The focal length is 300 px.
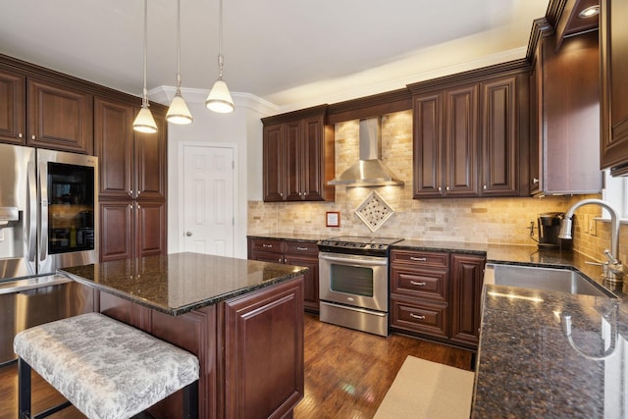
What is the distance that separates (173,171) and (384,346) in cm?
309

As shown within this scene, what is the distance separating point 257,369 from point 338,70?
2.99 metres

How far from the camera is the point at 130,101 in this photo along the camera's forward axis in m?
3.31

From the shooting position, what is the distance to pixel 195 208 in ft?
12.6

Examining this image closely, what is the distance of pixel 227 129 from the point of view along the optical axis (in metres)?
3.99

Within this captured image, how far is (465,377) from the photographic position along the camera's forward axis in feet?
7.49

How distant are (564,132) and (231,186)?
11.2 feet

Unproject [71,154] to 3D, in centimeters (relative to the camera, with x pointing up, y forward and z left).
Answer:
(51, 282, 226)

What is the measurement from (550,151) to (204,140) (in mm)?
3555

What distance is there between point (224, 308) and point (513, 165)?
269 centimetres

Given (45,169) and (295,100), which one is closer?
(45,169)

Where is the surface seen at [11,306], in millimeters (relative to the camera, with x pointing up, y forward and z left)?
(-795, 2482, 2477)

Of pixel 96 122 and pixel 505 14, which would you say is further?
pixel 96 122

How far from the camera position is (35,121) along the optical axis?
8.67 ft

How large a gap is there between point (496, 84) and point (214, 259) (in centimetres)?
286

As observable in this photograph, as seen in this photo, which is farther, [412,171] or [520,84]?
[412,171]

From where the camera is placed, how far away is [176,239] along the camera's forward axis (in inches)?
147

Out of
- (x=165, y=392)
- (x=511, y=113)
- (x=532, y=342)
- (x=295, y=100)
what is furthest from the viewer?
(x=295, y=100)

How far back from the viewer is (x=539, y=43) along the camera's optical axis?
2152 mm

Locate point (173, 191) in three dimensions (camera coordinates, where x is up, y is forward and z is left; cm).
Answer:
(22, 373, 173)

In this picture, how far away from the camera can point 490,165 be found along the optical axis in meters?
2.82

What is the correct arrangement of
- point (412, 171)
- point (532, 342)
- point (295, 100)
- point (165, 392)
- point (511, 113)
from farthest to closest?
point (295, 100) → point (412, 171) → point (511, 113) → point (165, 392) → point (532, 342)

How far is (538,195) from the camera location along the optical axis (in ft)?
8.07
